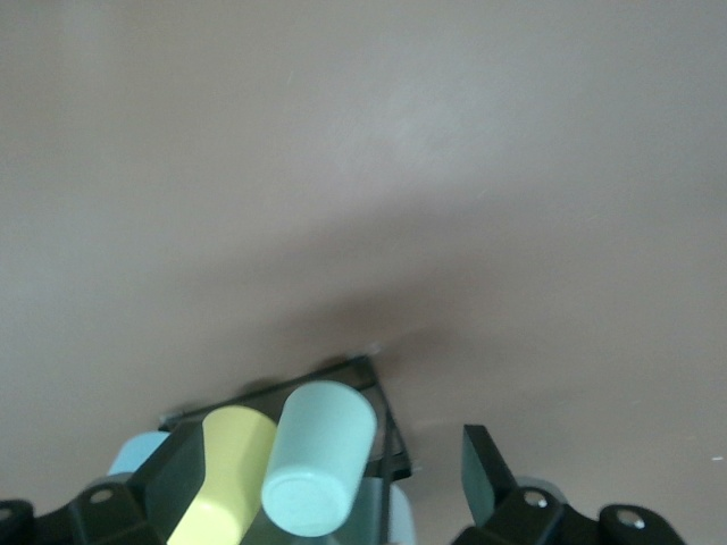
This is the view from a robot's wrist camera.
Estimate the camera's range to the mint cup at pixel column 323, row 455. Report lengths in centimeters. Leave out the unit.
26.3
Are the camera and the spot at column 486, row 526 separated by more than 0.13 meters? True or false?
False
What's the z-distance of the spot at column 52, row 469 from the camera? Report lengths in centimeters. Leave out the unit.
46.5
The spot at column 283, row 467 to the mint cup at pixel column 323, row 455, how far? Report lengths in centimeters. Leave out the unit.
2.4
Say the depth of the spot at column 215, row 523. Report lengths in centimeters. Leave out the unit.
27.5
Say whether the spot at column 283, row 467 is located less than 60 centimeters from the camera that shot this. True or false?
True
